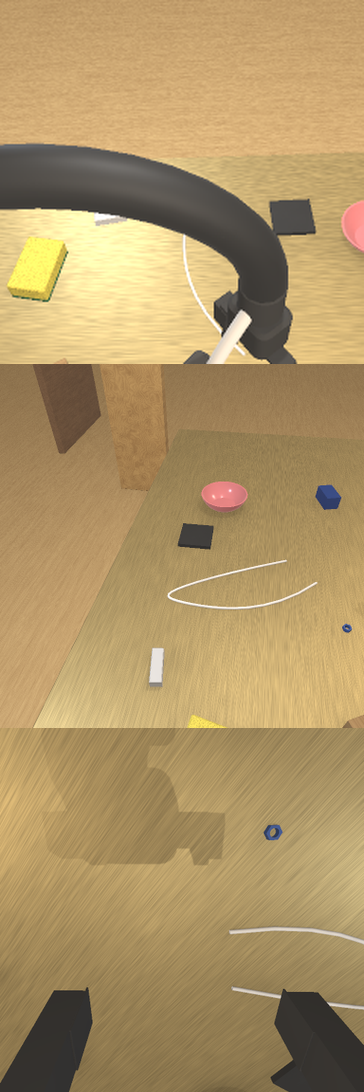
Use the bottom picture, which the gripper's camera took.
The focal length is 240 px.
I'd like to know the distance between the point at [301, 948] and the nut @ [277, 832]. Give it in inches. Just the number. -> 5.4
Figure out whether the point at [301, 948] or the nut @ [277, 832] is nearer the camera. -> nut @ [277, 832]
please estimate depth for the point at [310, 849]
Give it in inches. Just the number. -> 9.7
